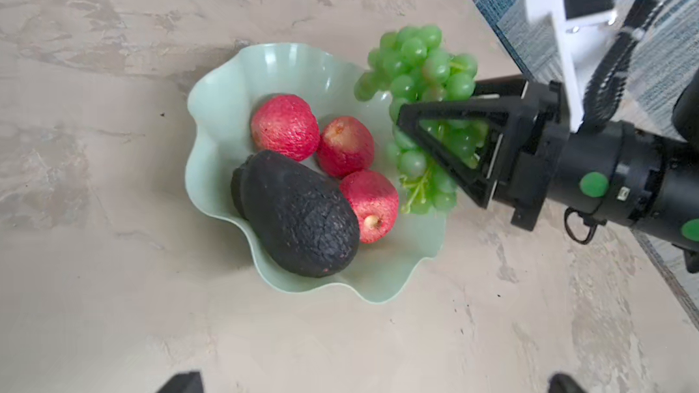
1. Would you say the avocado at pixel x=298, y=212 is narrower than 100mm?
yep
2. to bring the fruit bowl at pixel x=285, y=68 to the avocado, closer to camera or farther from camera?
closer
3. The fruit bowl at pixel x=285, y=68 won't move. To reach it, does the avocado go up or down in the image?
up
